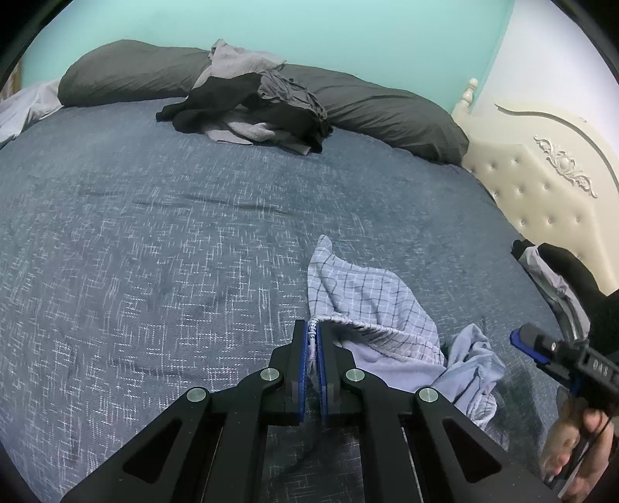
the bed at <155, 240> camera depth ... 20.2 centimeters
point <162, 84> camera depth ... 48.3 centimeters
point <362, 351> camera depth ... 16.5 centimeters
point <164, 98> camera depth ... 52.1 centimeters
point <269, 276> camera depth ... 22.3 centimeters
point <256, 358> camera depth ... 16.8 centimeters
